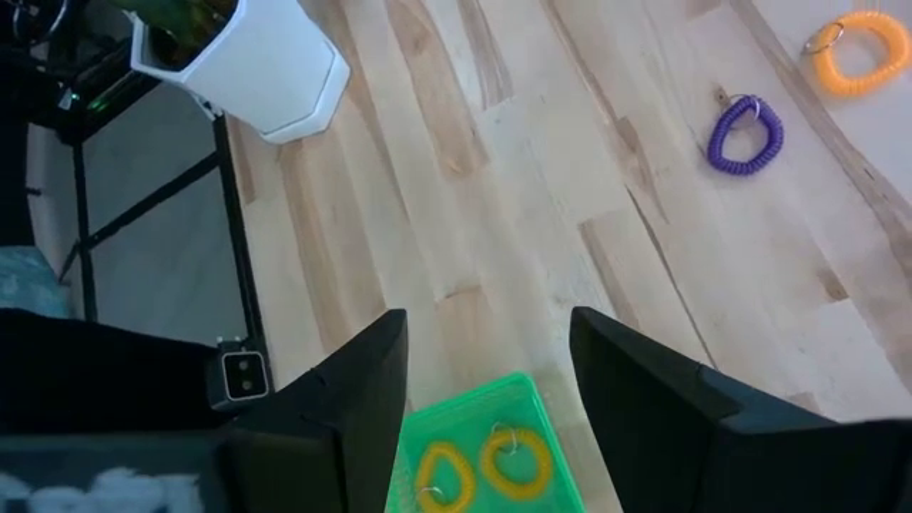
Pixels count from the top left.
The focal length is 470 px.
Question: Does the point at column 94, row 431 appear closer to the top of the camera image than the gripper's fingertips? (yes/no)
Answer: No.

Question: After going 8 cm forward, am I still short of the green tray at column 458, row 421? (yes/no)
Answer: Yes.

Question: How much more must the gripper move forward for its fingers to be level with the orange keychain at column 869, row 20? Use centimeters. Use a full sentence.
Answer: The orange keychain at column 869, row 20 lies ahead of the gripper tips, along the gripper axis, by 24 cm.

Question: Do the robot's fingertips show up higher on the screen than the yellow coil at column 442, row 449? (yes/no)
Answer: Yes.

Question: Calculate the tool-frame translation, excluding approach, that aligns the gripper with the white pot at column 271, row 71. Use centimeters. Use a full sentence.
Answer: In the end effector's frame, pointing the fingers straight at the white pot at column 271, row 71 calls for a shift of 17 cm left and 6 cm up.

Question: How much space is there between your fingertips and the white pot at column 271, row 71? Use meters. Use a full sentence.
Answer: The distance from the fingertips to the white pot at column 271, row 71 is 0.38 m.

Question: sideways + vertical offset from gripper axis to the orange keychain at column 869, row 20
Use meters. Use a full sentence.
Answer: The in-plane displacement from the gripper axis to the orange keychain at column 869, row 20 amounts to 0.26 m right and 0.09 m up.

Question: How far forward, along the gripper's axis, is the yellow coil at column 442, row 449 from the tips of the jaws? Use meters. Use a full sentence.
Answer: Moving straight along its axis, the tool tip reaches the level of the yellow coil at column 442, row 449 after 0.19 m.

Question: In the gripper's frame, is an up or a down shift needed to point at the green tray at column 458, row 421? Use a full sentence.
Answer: In the gripper's own frame, the vertical direction toward the green tray at column 458, row 421 is down.

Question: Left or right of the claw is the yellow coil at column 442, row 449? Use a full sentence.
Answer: With the gripper as reference, the yellow coil at column 442, row 449 sits to the left.

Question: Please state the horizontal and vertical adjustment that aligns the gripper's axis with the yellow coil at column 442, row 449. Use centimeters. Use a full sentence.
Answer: To center the yellow coil at column 442, row 449 on the tool axis, the gripper moves 2 cm left and 21 cm down.

